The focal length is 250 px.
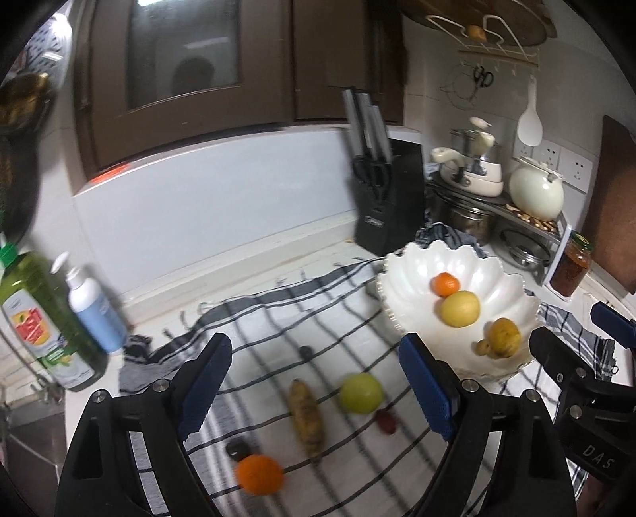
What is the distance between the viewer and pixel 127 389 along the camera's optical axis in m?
0.237

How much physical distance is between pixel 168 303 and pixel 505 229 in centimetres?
81.7

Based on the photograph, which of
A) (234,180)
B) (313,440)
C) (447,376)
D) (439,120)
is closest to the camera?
(447,376)

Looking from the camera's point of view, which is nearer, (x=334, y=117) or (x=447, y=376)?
(x=447, y=376)

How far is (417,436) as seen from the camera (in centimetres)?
21.2

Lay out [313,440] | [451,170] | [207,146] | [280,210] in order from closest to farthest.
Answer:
[313,440], [207,146], [280,210], [451,170]

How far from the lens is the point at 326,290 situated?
0.417 m

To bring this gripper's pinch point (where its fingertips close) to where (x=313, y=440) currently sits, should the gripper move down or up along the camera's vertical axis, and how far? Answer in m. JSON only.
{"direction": "down", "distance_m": 0.134}

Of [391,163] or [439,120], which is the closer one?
[391,163]

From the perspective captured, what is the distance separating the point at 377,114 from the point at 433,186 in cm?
30.9

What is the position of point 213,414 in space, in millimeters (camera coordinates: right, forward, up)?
(-122, 240, -173)

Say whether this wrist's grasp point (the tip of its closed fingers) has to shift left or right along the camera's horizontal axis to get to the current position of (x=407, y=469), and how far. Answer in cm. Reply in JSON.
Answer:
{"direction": "right", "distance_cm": 9.8}

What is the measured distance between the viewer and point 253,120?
1.119 feet

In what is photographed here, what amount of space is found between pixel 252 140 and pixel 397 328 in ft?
1.131

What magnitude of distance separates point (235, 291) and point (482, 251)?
560 mm

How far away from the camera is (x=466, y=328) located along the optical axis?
0.323 metres

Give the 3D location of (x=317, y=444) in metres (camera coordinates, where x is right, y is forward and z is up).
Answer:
(0.002, 0.199, -0.173)

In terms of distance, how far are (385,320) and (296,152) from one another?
1.052 feet

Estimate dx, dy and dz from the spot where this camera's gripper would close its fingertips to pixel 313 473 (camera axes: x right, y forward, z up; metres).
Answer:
(-0.002, 0.057, -0.175)

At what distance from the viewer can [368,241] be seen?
50.9cm

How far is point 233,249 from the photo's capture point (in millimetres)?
424

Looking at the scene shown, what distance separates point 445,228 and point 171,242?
0.565 metres

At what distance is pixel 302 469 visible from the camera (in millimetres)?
192

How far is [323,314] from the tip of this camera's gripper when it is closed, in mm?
246

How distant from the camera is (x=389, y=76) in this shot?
18.82 inches

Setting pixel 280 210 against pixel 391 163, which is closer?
pixel 391 163

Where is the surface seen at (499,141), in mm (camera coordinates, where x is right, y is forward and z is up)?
(531, 482, 371)
